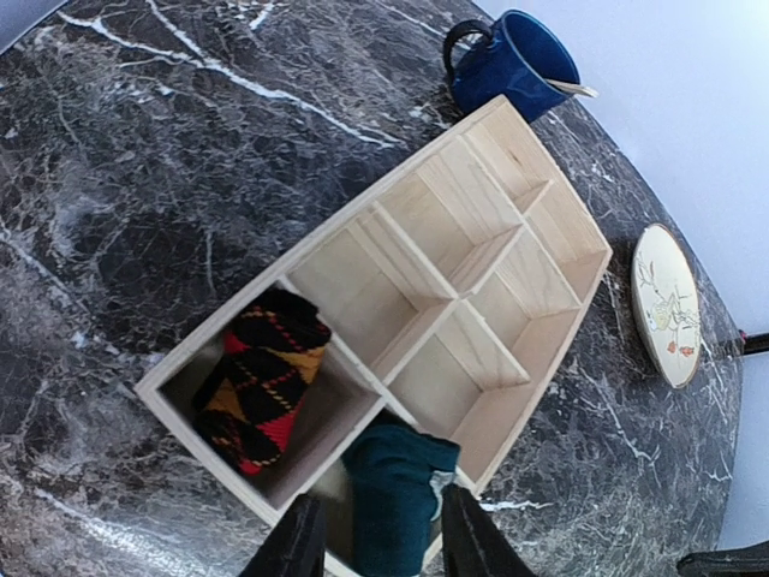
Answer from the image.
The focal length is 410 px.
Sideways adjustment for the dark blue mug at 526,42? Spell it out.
thirteen centimetres right
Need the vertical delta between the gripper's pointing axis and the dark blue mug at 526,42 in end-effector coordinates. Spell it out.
sixteen centimetres up
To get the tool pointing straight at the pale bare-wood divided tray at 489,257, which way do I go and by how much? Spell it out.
seven centimetres right, zero centimetres up
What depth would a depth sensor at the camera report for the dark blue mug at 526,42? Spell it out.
thirty centimetres
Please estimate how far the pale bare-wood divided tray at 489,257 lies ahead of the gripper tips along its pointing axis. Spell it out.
eighteen centimetres
